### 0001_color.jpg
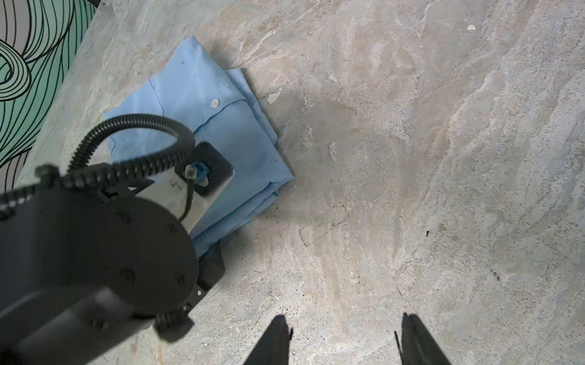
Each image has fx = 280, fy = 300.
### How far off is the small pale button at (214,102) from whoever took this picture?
roughly 37.4 cm

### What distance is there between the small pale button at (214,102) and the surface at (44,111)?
roughly 56.1 cm

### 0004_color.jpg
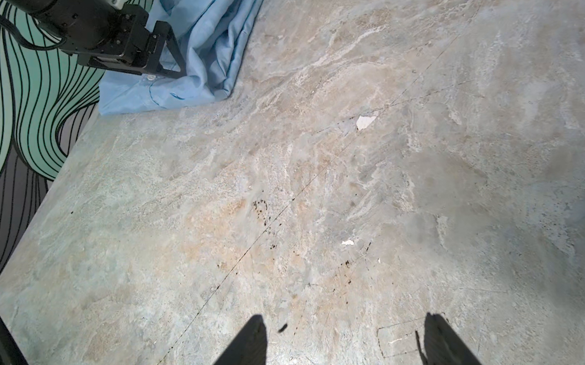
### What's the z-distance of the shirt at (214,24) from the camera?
roughly 40.4 cm

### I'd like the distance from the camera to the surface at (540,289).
roughly 16.0 cm

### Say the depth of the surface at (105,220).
roughly 46.1 cm

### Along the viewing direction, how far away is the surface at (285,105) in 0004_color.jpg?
roughly 33.6 cm

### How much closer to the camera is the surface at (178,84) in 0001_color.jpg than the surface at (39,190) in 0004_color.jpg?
21.6 cm

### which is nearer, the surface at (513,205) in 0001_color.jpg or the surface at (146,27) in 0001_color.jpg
the surface at (513,205) in 0001_color.jpg

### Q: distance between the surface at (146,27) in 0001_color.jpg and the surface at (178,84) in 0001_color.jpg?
roughly 27.8 cm

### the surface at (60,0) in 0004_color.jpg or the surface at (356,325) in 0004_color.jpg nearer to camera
the surface at (356,325) in 0004_color.jpg

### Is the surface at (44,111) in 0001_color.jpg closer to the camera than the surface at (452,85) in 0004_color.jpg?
no

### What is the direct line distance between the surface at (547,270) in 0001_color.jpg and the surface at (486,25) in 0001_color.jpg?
roughly 23.1 cm

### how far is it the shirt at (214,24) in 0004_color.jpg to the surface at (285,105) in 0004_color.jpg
roughly 16.9 cm

